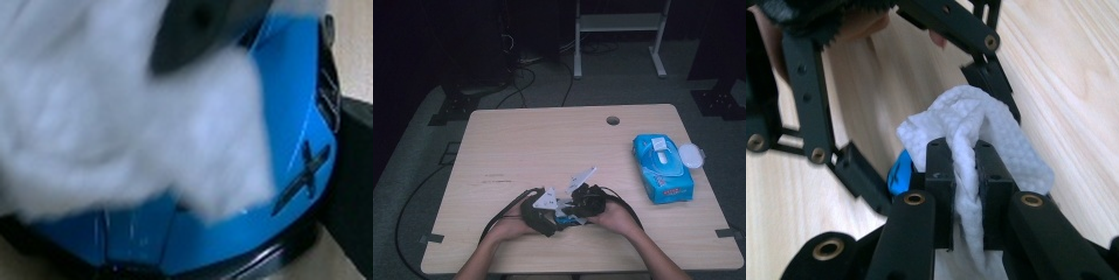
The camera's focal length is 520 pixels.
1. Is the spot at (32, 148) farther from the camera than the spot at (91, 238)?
nope
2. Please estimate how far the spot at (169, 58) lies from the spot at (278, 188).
0.03 m
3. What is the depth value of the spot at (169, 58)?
0.07 m
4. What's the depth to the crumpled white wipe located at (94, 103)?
0.06 m
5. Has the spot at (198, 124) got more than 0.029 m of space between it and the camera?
yep
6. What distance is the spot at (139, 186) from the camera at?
0.07 m
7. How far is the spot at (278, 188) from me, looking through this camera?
0.08 m
